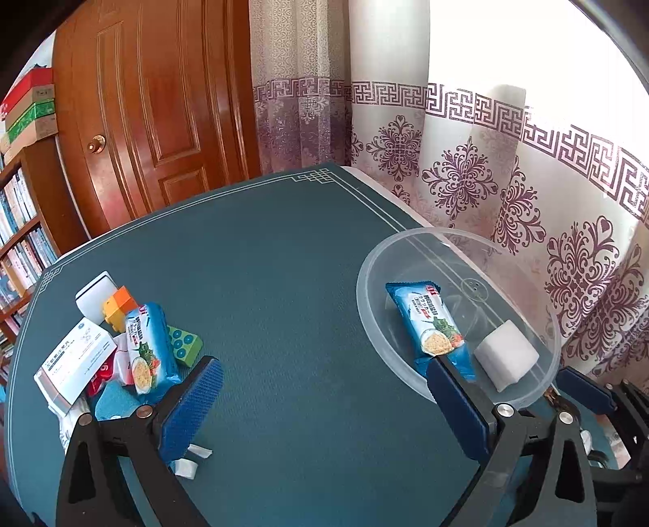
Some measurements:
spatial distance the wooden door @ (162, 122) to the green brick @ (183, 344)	885 mm
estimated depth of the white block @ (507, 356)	166 mm
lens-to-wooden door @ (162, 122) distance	607 mm
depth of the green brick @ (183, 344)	197 mm
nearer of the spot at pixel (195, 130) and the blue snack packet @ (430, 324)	the blue snack packet @ (430, 324)
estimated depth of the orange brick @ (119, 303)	206 mm
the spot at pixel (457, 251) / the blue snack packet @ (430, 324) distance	146 mm
